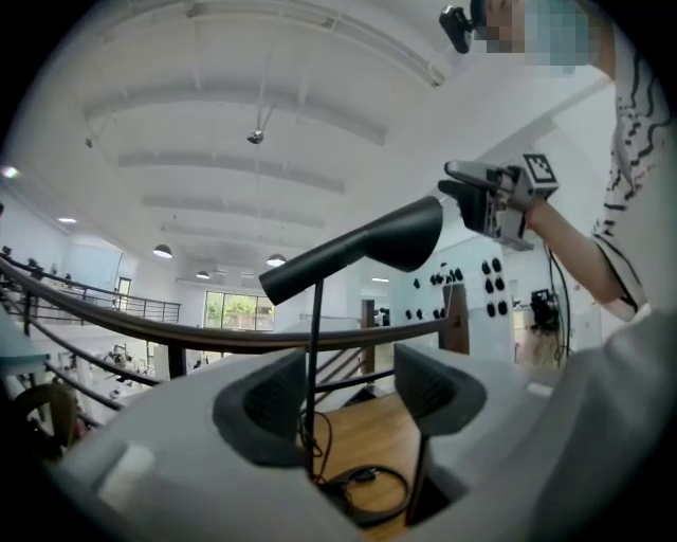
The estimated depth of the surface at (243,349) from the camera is 0.53 metres.
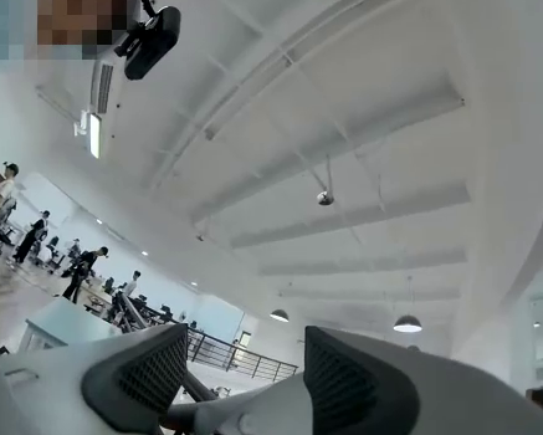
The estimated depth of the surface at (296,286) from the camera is 6.48 metres.
